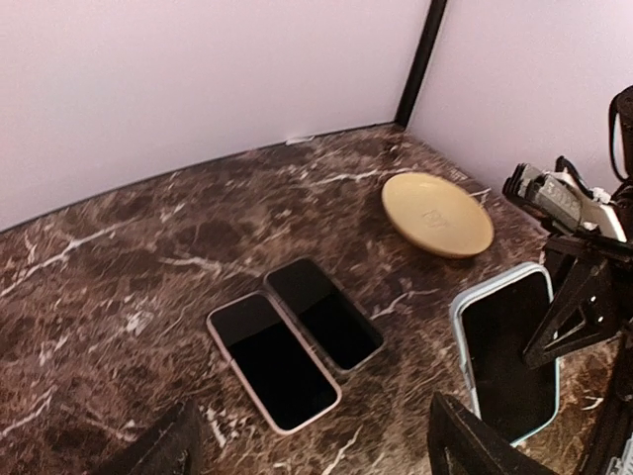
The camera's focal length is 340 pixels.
Is it the spot at pixel <45, 55> or the spot at pixel <586, 158> that's closer to the camera? -> spot at pixel <45, 55>
Is it the spot at pixel <399, 33> or the spot at pixel <567, 332> that's closer to the camera? -> spot at pixel <567, 332>
Is it the spot at pixel <79, 35> or the spot at pixel <214, 154> that's closer to the camera? -> spot at pixel <79, 35>
